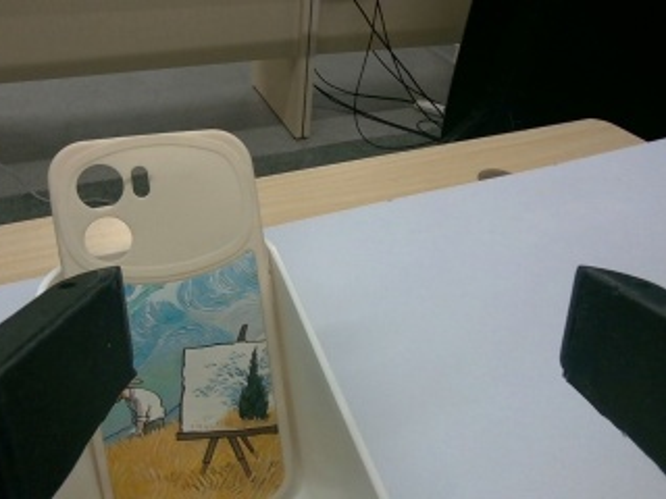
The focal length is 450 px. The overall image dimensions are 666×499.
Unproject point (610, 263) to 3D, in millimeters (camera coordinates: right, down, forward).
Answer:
(225, 11, 377)

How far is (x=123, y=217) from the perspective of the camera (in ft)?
0.59

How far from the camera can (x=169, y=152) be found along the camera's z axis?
185 mm

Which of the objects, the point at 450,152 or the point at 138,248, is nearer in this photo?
the point at 138,248

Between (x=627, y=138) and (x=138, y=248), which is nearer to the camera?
(x=138, y=248)

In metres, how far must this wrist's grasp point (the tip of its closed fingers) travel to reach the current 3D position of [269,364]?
0.10

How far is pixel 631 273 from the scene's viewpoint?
1.216 feet

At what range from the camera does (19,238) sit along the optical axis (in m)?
0.36

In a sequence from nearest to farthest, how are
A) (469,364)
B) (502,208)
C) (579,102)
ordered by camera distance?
(469,364) < (502,208) < (579,102)

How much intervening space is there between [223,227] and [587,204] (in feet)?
1.24

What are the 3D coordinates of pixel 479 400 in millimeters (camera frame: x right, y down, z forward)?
(86, 88, 268)

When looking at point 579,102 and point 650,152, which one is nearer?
point 650,152

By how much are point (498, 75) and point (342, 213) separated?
3.883 ft

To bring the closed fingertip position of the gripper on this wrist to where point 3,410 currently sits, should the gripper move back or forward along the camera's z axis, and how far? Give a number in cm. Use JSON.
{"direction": "back", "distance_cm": 6.0}

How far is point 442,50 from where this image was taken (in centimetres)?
257.5

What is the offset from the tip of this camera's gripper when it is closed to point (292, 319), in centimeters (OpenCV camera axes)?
(-2.0, 2.1, 7.0)

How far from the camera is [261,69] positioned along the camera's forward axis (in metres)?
1.93

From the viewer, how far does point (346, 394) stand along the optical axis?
261 millimetres

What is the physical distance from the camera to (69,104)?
72.55 inches

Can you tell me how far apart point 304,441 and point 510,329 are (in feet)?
0.57

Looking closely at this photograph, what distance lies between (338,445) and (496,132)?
1.46 meters

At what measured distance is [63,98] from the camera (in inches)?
73.92

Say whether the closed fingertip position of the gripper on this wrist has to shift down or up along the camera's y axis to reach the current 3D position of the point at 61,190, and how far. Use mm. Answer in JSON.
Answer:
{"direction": "up", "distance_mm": 32}

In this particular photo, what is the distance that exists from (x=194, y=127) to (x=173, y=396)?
1760mm

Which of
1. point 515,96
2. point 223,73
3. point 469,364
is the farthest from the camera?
point 223,73

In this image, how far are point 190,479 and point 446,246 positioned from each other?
0.26m

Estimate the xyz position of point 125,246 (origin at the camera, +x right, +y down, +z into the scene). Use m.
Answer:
(-0.087, -0.001, 0.185)
